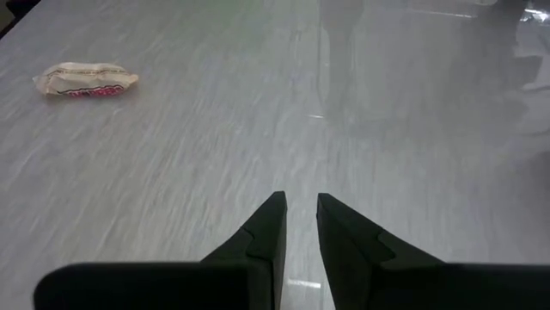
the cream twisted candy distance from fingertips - 9.1in
